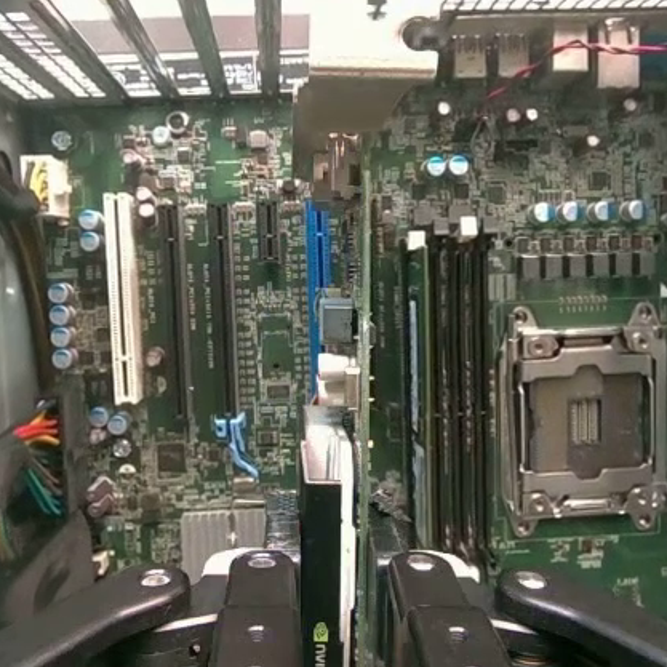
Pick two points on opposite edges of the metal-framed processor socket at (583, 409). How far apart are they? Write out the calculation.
Real span ≈ 8.3 cm
Edges: (581, 329), (587, 516)
Span in the image = sqrt((587 - 581)^2 + (516 - 329)^2) = 187 px
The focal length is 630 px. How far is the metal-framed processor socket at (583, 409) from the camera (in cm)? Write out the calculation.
Depth = focal length * real span / span in the image = 630 * 8.3 / 187 = 28.0 cm
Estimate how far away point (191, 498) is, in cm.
27.5
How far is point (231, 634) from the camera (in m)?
0.084
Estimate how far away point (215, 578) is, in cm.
10.9
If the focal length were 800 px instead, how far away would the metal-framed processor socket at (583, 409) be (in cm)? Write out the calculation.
Depth = focal length * real span / span in the image = 800 * 8.3 / 187 = 35.5 cm
